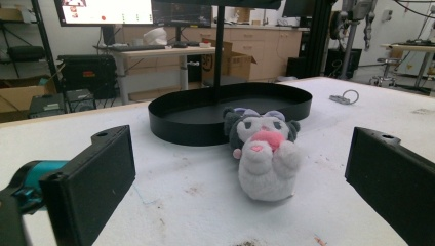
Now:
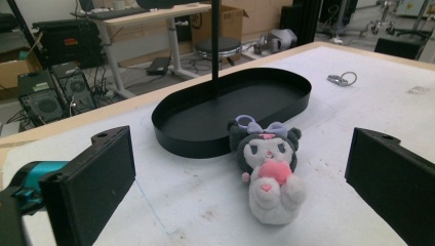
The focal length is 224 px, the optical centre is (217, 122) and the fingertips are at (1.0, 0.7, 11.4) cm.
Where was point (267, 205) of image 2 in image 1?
[257, 169]
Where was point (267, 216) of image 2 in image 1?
[256, 183]
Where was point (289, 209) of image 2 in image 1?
[283, 177]
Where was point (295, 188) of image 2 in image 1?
[289, 149]
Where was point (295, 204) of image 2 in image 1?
[290, 170]
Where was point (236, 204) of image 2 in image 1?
[225, 184]
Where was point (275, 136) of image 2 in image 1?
[271, 116]
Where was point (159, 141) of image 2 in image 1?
[153, 131]
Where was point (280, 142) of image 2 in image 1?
[276, 121]
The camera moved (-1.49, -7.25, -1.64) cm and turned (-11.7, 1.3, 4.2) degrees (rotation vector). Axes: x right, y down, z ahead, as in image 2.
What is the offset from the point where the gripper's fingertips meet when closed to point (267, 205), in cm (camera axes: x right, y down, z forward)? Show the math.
Match in image 1: (257, 169)
Lens distortion: small
Corrected for the turn = (257, 169) rotated by (11.7, -1.3, -4.2) degrees = (253, 120)
Parallax in y = 120 - 205 = -85 px
Pixels from centre = 120 - 122 = -2 px
Depth = (focal length · move down - pixels from centre · move ahead) / parallax = (224 · (-7.25) - (-2) · (-1.64)) / (-85) = (-1624 - 3.28) / (-85) = -1627.28 / (-85) = 19.1 cm
Right of the camera = (x - centre x) · depth / focal length = (267 - 217) · 19.1 / 224 = 4.3 cm
Down from the camera = (y - centre y) · depth / focal length = (205 - 122) · 19.1 / 224 = 7.1 cm
From the fingertips = (right, down, depth) - fingertips = (4.3, 7.1, 19.1) - (1.0, 0.7, 11.4) = (3.3, 6.4, 7.7) cm
Between the fingers? no
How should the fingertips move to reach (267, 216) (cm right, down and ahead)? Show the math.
Match in image 1: (256, 183)
Lens distortion: small
Corrected for the turn = (256, 183) rotated by (11.7, -1.3, -4.2) degrees = (252, 133)
Parallax in y = 133 - 216 = -83 px
Pixels from centre = 133 - 122 = 11 px
Depth = (focal length · move down - pixels from centre · move ahead) / parallax = (224 · (-7.25) - 11 · (-1.64)) / (-83) = (-1624 - (-18.04)) / (-83) = -1605.96 / (-83) = 19.3 cm
Right of the camera = (x - centre x) · depth / focal length = (267 - 217) · 19.3 / 224 = 4.3 cm
Down from the camera = (y - centre y) · depth / focal length = (216 - 122) · 19.3 / 224 = 8.1 cm
From the fingertips = (right, down, depth) - fingertips = (4.3, 8.1, 19.3) - (1.0, 0.7, 11.4) = (3.3, 7.4, 7.9) cm
Between the fingers? no
